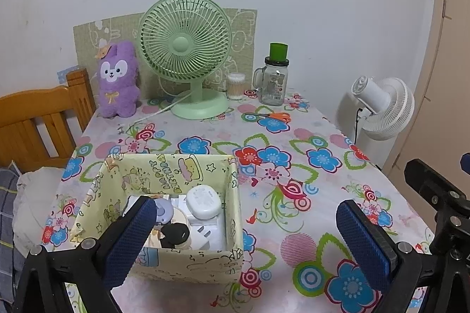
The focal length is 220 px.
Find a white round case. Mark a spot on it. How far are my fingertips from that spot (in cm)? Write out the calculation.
Where the fingertips would meet: at (244, 192), depth ≈ 13.1 cm
White round case: at (204, 202), depth ≈ 28.4 cm
Ahead = object depth − fingertip depth = 28.4 − 13.1 = 15.3 cm
Right of the fingertips ≈ -5.5 cm
Down from the fingertips ≈ 5.6 cm
Total distance = √(ahead² + right² + down²) = √(15.3² + (-5.5)² + 5.6²) = 17.2 cm
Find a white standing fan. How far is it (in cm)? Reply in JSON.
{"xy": [385, 106], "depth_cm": 74.1}
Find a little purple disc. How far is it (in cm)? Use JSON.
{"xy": [162, 209], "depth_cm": 26.5}
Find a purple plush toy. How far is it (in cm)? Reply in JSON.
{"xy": [118, 78], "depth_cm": 51.7}
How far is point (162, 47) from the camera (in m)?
0.418
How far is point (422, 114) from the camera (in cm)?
97.9
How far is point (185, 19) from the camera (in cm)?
39.3
